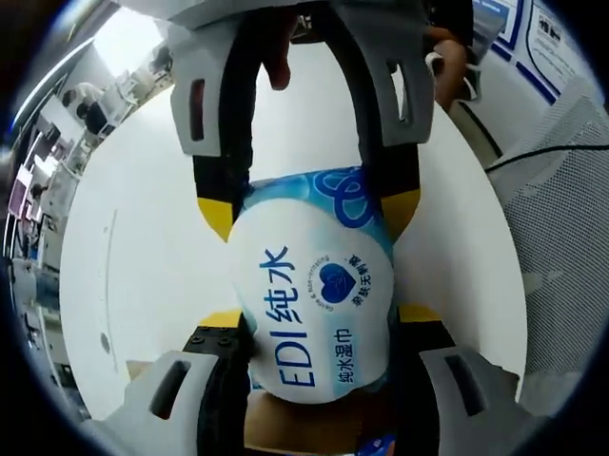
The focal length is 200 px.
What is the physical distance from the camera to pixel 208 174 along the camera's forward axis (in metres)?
0.081

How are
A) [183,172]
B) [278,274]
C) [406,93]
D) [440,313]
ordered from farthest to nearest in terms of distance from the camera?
1. [183,172]
2. [440,313]
3. [278,274]
4. [406,93]

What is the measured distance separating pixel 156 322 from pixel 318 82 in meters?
0.396

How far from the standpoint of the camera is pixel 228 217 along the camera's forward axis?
0.309ft

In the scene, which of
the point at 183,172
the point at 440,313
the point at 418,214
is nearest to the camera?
the point at 440,313

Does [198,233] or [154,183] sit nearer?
[198,233]

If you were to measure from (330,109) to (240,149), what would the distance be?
18.8 cm

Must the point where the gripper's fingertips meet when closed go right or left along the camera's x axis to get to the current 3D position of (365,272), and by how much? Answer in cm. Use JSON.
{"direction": "right", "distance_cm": 2.4}

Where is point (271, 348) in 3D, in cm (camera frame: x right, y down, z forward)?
(-1.9, 5.9, 7.9)

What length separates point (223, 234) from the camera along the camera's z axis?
0.336ft

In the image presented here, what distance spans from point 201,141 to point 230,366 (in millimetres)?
89

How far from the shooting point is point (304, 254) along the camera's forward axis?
8.0 centimetres

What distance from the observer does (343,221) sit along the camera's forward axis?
8.3 centimetres

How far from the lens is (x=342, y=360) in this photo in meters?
0.072

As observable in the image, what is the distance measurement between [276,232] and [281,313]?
0.118 ft

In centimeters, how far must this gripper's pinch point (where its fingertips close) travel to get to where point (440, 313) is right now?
11.3

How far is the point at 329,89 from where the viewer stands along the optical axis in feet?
0.812

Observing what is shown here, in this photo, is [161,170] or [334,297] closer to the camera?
[334,297]

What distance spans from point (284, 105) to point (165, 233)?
0.228m

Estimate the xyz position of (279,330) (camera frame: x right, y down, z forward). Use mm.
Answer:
(-15, 49, 79)

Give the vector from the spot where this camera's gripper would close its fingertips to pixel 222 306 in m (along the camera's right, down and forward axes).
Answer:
(-0.080, 0.028, 0.034)

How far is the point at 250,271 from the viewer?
8.6 centimetres

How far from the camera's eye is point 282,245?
8.2 centimetres

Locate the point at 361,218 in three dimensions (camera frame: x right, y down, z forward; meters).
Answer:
(0.020, -0.001, 0.084)

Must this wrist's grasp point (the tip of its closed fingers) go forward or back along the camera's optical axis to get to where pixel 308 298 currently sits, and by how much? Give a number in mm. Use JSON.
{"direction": "back", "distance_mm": 45}

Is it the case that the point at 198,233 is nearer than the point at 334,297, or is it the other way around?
the point at 334,297

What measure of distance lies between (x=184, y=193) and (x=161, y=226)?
0.053 metres
